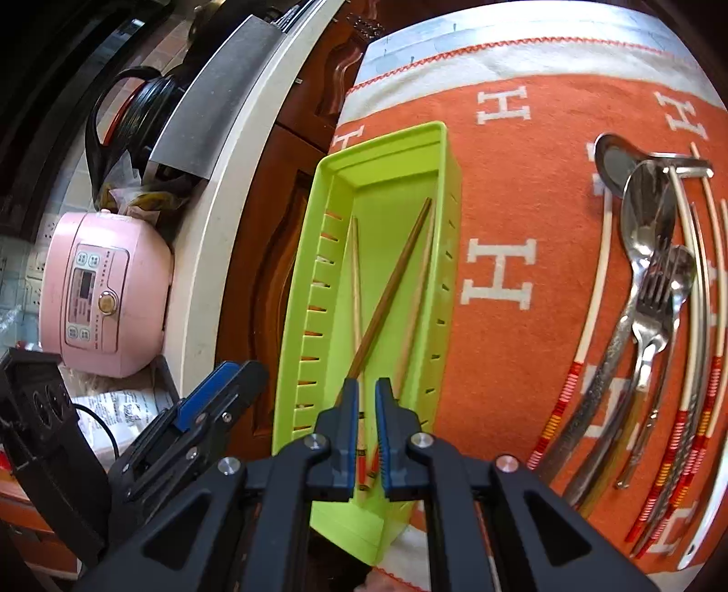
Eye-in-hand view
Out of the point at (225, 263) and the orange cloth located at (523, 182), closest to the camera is the orange cloth located at (523, 182).
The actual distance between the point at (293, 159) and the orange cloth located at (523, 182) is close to 0.30 m.
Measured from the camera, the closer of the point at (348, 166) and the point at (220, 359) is the point at (348, 166).
